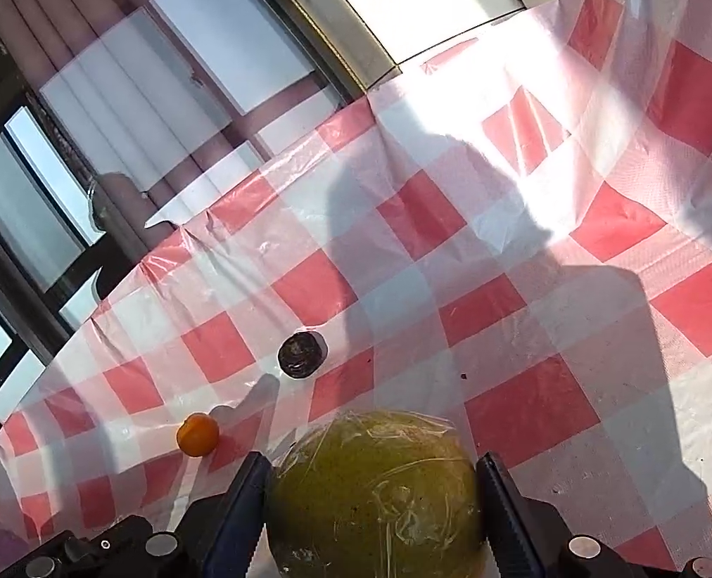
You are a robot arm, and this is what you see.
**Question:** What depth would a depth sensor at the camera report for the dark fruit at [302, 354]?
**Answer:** ~35.9 centimetres

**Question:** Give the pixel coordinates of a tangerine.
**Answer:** [196, 434]

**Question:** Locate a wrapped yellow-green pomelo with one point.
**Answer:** [376, 513]

